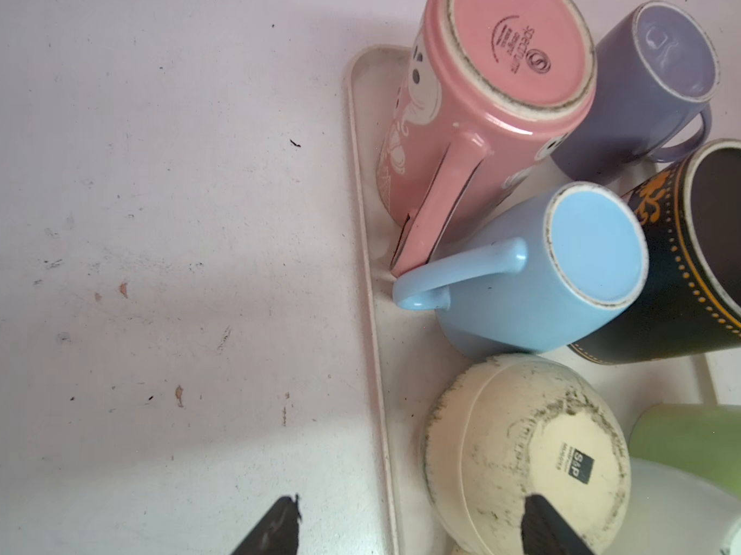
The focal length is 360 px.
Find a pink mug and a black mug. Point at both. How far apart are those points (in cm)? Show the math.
Pink mug: pixel (496, 92), depth ≈ 14.9 cm
Black mug: pixel (727, 195), depth ≈ 19.8 cm
Difference in the image plane ≈ 14.0 cm
Depth difference = 19.8 - 14.9 = 4.9 cm
Straight-line distance = √(difference in the image plane² + depth difference²) = √(14.0² + 4.9²) = 14.8 cm
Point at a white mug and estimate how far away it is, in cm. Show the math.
Pixel: (524, 434)
Edges: (436, 510), (629, 478)
Size in the image = √((629 - 436)² + (510 - 478)²) = 196 px
Real size ≈ 8.6 cm
Depth = focal length × real size / size in the image = 360 × 8.6 / 196 = 15.8 cm
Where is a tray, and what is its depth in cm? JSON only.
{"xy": [420, 362], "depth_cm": 23.8}
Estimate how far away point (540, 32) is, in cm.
16.5
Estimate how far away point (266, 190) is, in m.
0.235
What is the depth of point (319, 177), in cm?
24.7
